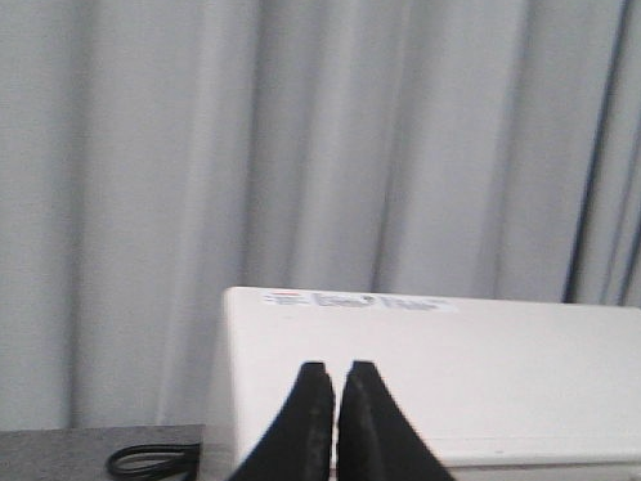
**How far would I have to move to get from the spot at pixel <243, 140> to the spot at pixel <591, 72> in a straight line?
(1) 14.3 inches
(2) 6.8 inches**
(1) 14.3 inches

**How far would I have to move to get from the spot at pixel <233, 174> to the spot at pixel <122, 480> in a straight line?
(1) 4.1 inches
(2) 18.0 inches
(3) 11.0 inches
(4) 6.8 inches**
(3) 11.0 inches

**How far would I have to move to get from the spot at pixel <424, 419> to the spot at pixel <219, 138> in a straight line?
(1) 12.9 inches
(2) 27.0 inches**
(1) 12.9 inches

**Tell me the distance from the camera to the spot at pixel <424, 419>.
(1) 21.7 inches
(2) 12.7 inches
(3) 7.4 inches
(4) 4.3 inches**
(2) 12.7 inches

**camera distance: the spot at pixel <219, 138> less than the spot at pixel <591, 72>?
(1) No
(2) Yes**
(2) Yes

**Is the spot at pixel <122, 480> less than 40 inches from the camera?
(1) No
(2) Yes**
(2) Yes

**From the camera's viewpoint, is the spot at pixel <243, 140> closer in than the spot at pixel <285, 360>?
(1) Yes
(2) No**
(2) No

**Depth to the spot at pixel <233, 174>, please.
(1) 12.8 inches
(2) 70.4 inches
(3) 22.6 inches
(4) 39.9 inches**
(3) 22.6 inches

